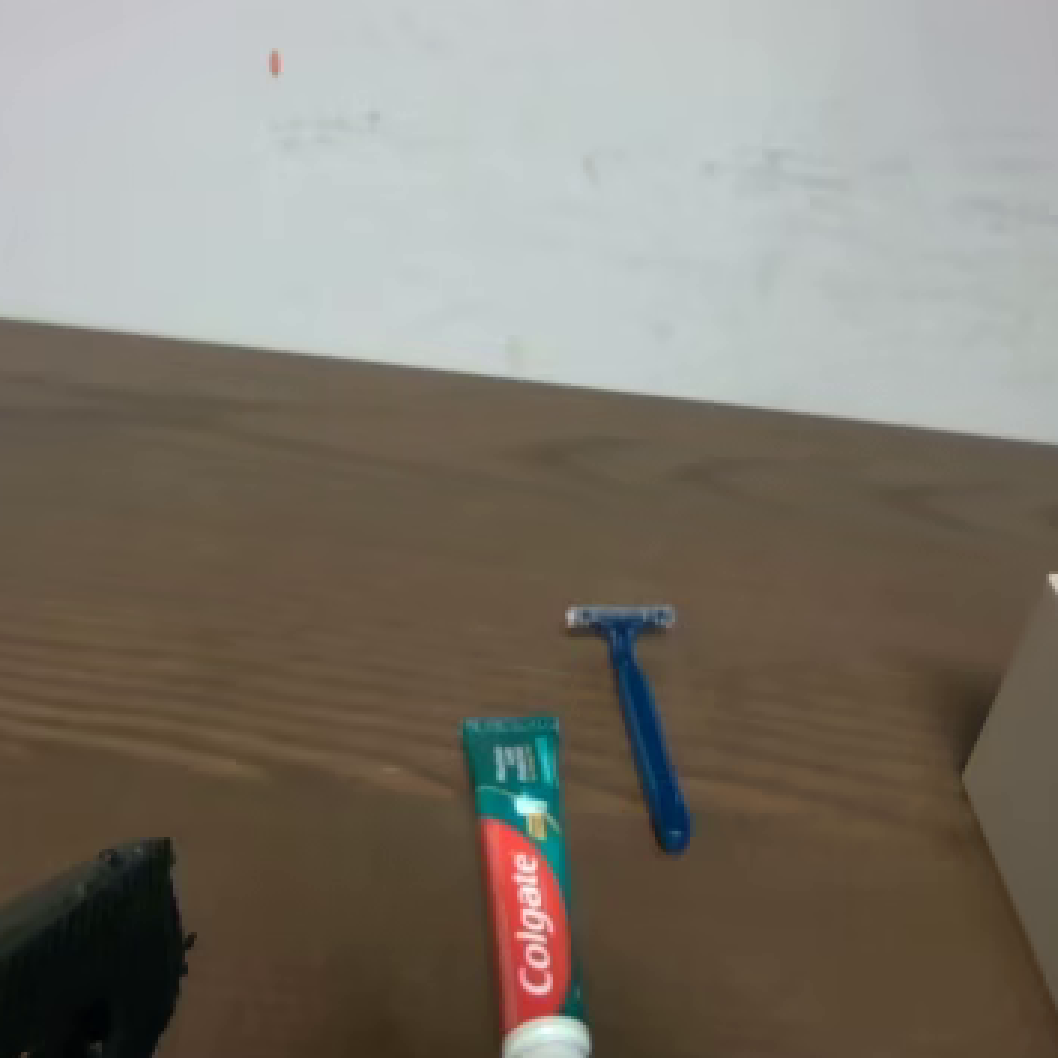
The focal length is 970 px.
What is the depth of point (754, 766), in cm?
34.9
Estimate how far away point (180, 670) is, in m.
0.356
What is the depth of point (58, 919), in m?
0.076
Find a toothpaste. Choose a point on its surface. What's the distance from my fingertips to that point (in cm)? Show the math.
Where the fingertips would meet: pixel (616, 884), depth ≈ 9.5 cm
Toothpaste: pixel (509, 745), depth ≈ 32.6 cm
Ahead = object depth − fingertip depth = 32.6 − 9.5 = 23.1 cm
Right of the fingertips ≈ -3.8 cm
Down from the fingertips ≈ 3.5 cm
Total distance = √(ahead² + right² + down²) = √(23.1² + (-3.8)² + 3.5²) = 23.7 cm
